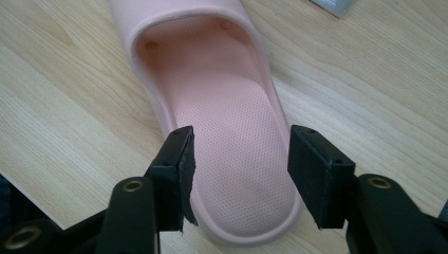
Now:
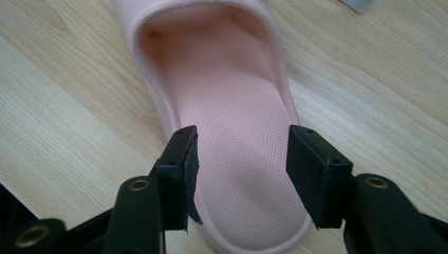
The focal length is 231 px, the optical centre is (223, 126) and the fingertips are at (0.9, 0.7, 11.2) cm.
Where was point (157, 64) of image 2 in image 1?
[154, 70]
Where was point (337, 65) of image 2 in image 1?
[320, 65]
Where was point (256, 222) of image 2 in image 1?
[250, 213]
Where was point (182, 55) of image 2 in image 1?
[176, 62]
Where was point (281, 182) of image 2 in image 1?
[272, 176]
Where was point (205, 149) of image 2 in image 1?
[202, 148]
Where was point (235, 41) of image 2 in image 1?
[224, 48]
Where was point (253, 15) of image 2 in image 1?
[236, 24]
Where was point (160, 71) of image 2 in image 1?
[156, 77]
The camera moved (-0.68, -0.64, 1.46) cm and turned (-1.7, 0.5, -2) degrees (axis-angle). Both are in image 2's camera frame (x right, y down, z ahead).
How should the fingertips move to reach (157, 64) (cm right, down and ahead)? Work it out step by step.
Match in image 1: (154, 70)
Lens distortion: small
Corrected for the turn = (154, 70) rotated by (1.7, -0.5, 2) degrees = (153, 60)
Parallax in x = 153 − 157 = -4 px, too small to triangulate
Depth by eye ≈ 15.4 cm
Right of the camera = (x − centre x) × depth / focal length = (157 − 223) × 15.4 / 231 = -4.4 cm
Down from the camera = (y − centre y) × depth / focal length = (64 − 126) × 15.4 / 231 = -4.1 cm
From the fingertips = (right, down, depth) − fingertips = (-4.4, -4.1, 15.4) − (0.9, 0.7, 11.2) = (-5.3, -4.8, 4.2) cm
Between the fingers? no
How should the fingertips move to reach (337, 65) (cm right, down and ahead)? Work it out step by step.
Match in image 1: (320, 65)
Lens distortion: small
Corrected for the turn = (320, 65) rotated by (1.7, -0.5, 2) degrees = (321, 61)
Parallax in x = 321 − 337 = -16 px
Pixels from centre = 321 − 223 = 98 px
Depth = (focal length × move right − pixels from centre × move ahead) / parallax = (231 × (-0.68) − 98 × 1.46) / (-16) = (-157.08 − 143.08) / (-16) = -300.16 / (-16) = 18.8 cm
Right of the camera ≈ 9.4 cm
Down from the camera ≈ -5.1 cm
From the fingertips = (right, down, depth) − fingertips = (9.4, -5.1, 18.8) − (0.9, 0.7, 11.2) = (8.5, -5.8, 7.6) cm
Between the fingers? no
